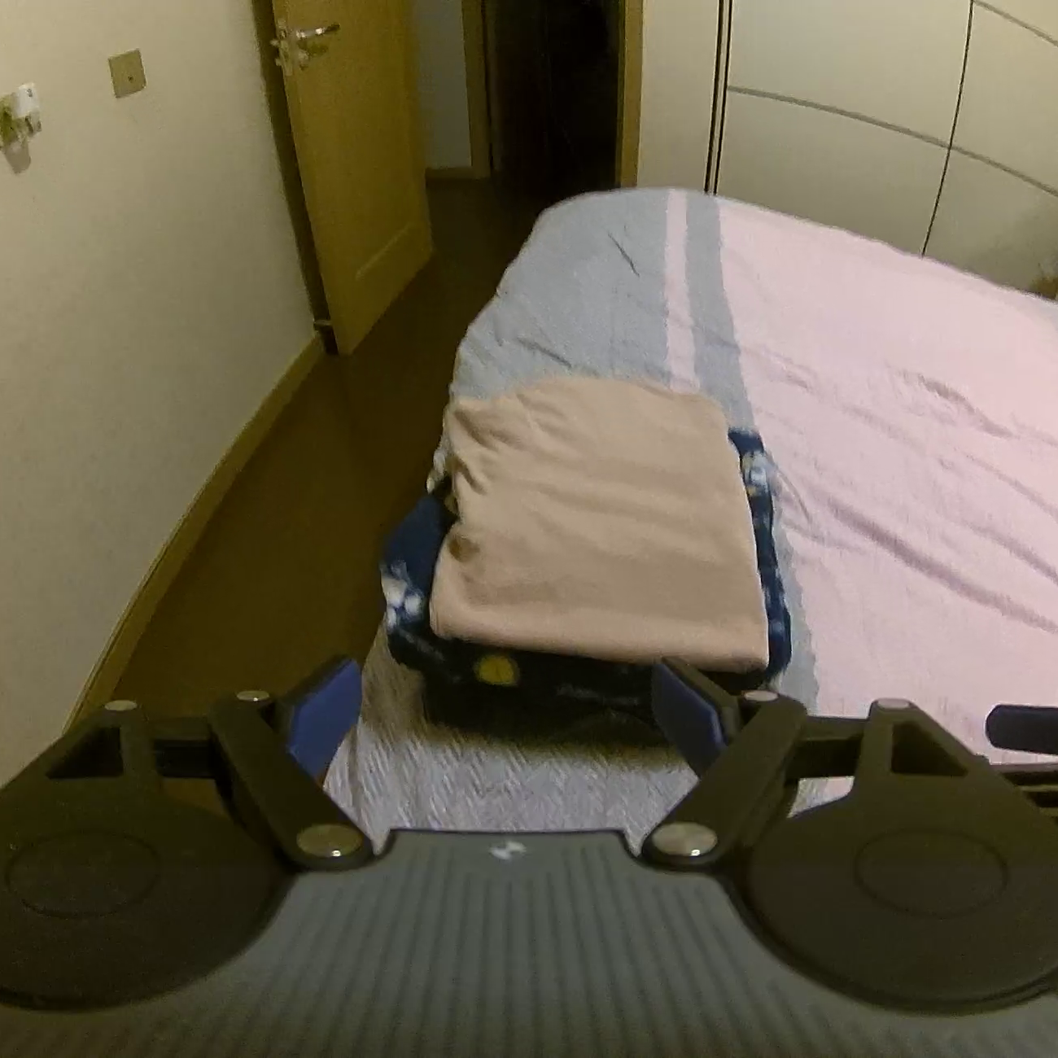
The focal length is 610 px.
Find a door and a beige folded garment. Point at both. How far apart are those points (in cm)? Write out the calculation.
Door: pixel (350, 163), depth: about 133.1 cm
Beige folded garment: pixel (601, 521), depth: about 36.9 cm
Difference in the image plane: about 104.3 cm
Depth difference = 133.1 - 36.9 = 96.2 cm
Straight-line distance = sqrt(difference in the image plane^2 + depth difference^2) = sqrt(104.3^2 + 96.2^2) = 141.9 cm
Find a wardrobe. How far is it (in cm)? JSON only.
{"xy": [885, 107], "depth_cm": 137.8}
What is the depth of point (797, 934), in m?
0.042
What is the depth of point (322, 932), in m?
0.045
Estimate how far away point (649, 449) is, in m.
0.414
